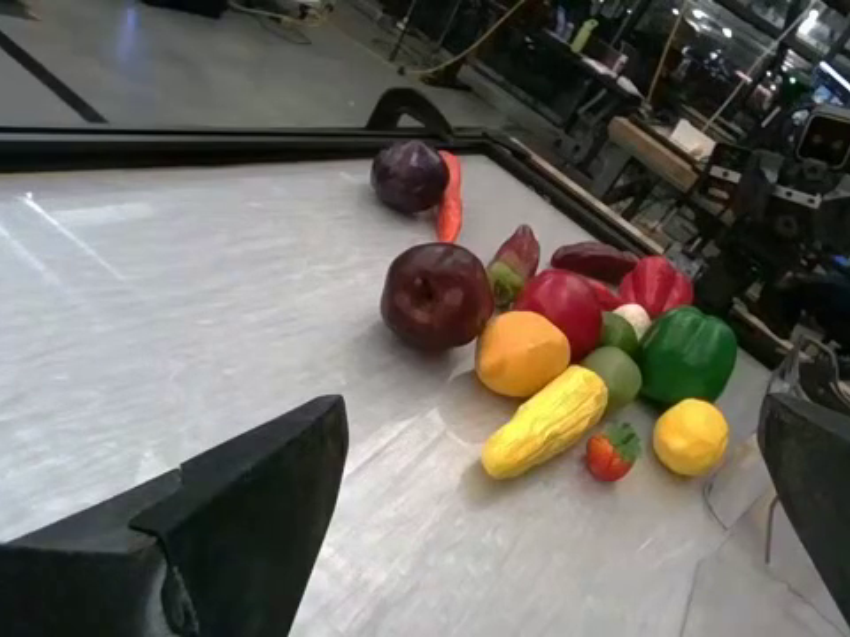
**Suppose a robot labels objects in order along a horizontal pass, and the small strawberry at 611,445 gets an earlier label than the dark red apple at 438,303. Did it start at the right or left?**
right

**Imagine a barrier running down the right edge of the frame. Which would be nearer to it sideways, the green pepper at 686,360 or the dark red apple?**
the green pepper

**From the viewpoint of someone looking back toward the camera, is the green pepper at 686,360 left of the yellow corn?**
yes

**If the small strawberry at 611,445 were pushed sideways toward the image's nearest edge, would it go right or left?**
right

